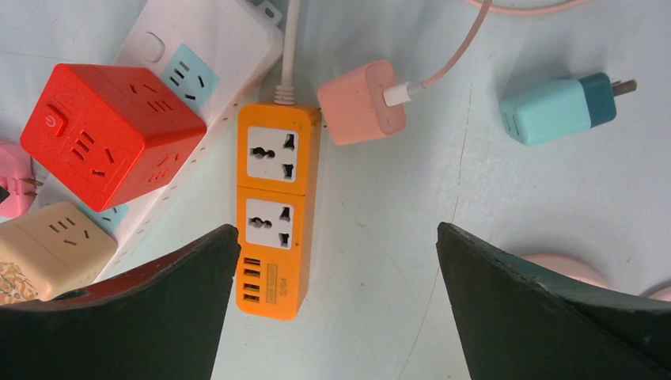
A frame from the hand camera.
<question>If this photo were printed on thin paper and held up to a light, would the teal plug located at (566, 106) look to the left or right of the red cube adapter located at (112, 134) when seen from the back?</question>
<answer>left</answer>
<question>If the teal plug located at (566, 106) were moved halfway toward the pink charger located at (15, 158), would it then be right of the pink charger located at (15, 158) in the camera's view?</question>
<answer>yes</answer>
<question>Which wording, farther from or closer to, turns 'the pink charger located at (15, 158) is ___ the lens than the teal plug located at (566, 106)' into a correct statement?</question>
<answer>farther from</answer>
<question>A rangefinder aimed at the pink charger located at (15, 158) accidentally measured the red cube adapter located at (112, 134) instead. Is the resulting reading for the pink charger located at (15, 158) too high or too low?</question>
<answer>too low</answer>
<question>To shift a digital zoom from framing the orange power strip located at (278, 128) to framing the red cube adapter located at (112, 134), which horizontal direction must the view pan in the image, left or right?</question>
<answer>left</answer>
